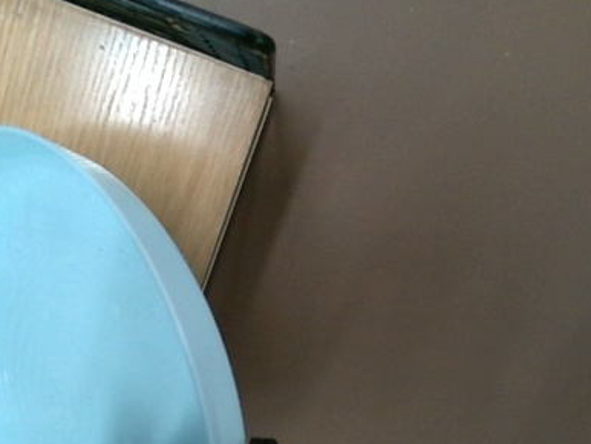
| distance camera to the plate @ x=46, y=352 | 220mm |
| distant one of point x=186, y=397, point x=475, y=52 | point x=475, y=52 |
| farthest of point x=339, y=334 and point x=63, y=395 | point x=339, y=334 |
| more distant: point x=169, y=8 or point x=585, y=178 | point x=585, y=178 |
